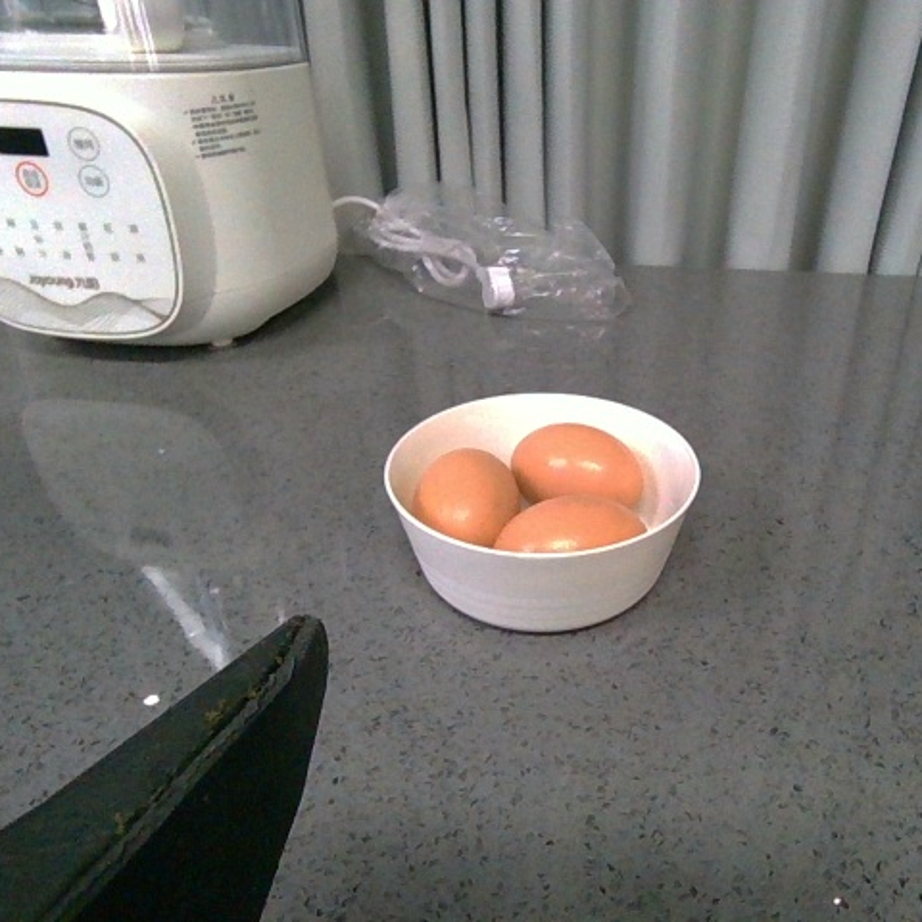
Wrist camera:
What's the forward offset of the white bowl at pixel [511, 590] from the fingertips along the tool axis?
Around 12.7 centimetres
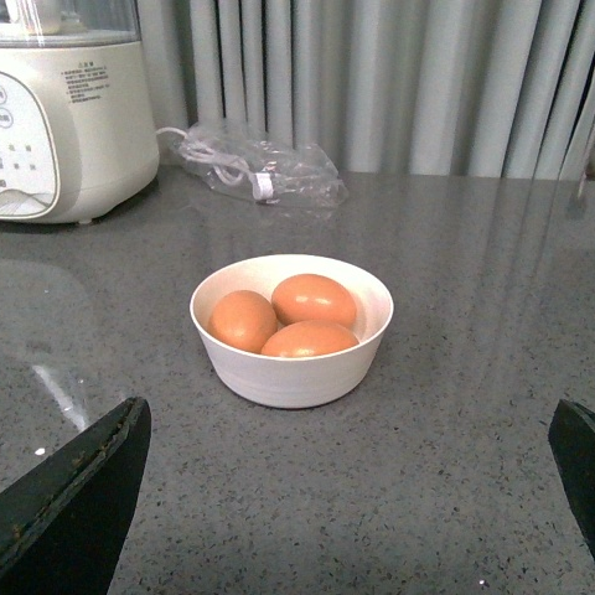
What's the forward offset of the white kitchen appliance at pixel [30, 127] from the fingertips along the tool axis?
Around 36.5 centimetres
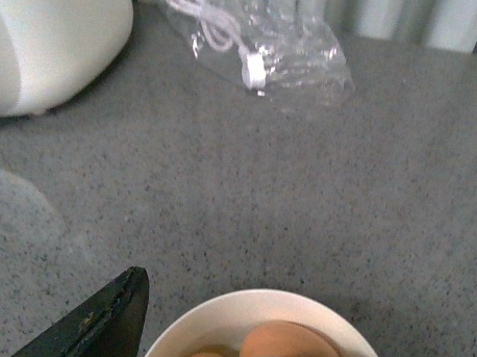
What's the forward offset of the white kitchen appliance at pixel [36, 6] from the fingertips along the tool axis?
Around 23.6 centimetres
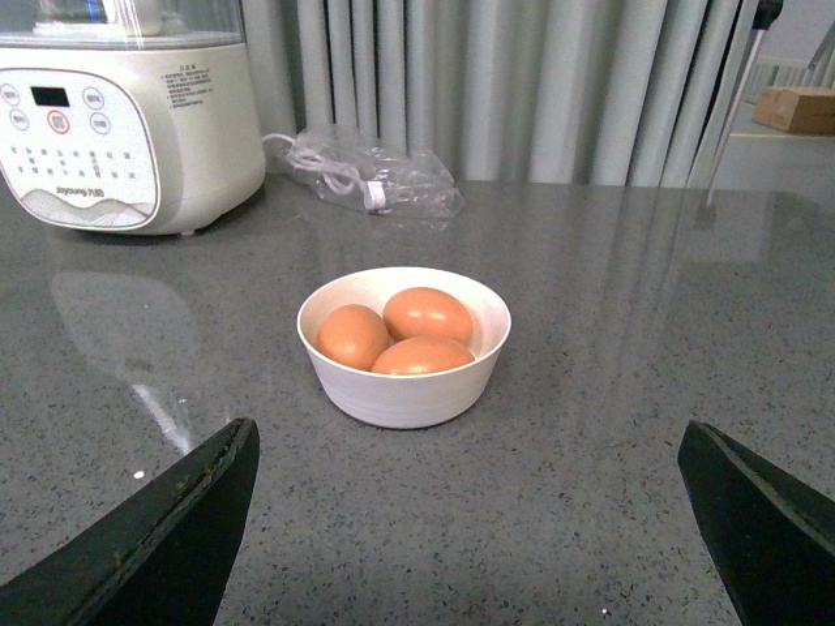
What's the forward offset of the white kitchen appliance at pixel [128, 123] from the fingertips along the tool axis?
Around 36.5 centimetres
